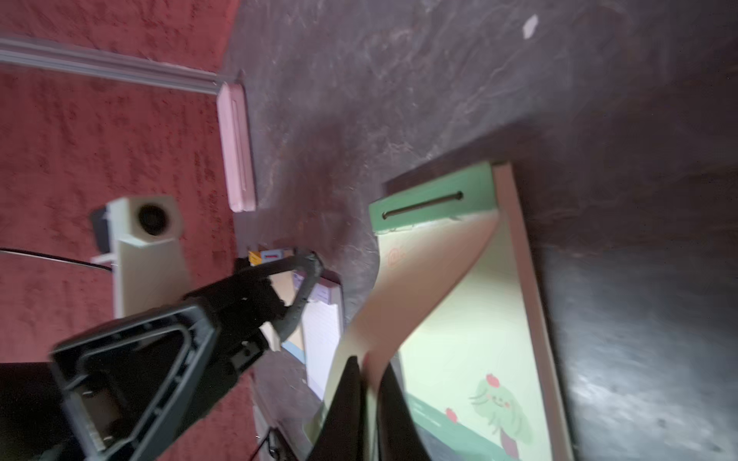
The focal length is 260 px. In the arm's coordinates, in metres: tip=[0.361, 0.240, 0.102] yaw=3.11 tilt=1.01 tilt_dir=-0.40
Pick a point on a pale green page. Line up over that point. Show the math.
Pale green page: at (467, 360)
Spot straight below the gripper: (476, 319)
Error right in the picture ≈ -0.004 m
Error up in the picture ≈ -0.025 m
Picture right, in the arm's axes = (cos(yaw), sin(yaw)) = (cos(3.11), sin(3.11)) = (-1.000, 0.032)
Picture up, in the arm's axes = (-sin(yaw), cos(yaw)) = (-0.032, -1.000)
Move = error right × picture right + error up × picture up = -0.004 × (-1.000, 0.032) + (-0.025) × (-0.032, -1.000) = (0.005, 0.025) m
New position = tip + move = (0.361, 0.240) + (0.005, 0.025) = (0.366, 0.265) m
Length of the move = √(0.005² + 0.025²) = 0.025 m
Lined up already (within 0.02 m)? 0.025 ≥ 0.02, so no
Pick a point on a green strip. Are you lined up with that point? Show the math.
Green strip: at (470, 181)
Spot straight below the gripper: (476, 319)
Error right in the picture ≈ 0.000 m
Error up in the picture ≈ 0.065 m
Picture right, in the arm's axes = (cos(yaw), sin(yaw)) = (cos(3.11), sin(3.11)) = (-1.000, 0.032)
Picture up, in the arm's axes = (-sin(yaw), cos(yaw)) = (-0.032, -1.000)
Move = error right × picture right + error up × picture up = 0.000 × (-1.000, 0.032) + 0.065 × (-0.032, -1.000) = (-0.002, -0.065) m
New position = tip + move = (0.361, 0.240) + (-0.002, -0.065) = (0.359, 0.175) m
Length of the move = √((-0.002)² + (-0.065)²) = 0.065 m
Lined up (within 0.02 m)? 0.065 ≥ 0.02, so no
